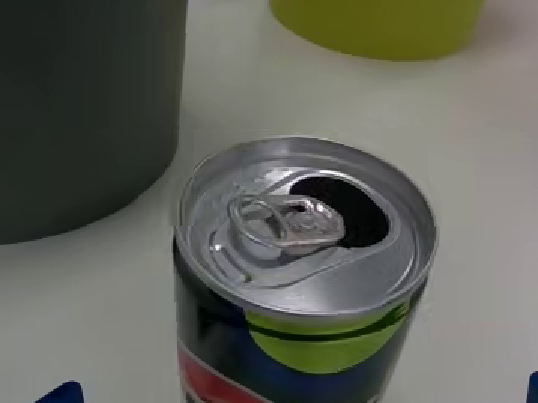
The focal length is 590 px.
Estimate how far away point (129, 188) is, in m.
0.26
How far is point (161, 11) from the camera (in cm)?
22.4
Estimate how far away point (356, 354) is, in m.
0.11
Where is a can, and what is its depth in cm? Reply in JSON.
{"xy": [295, 293], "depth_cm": 10.3}
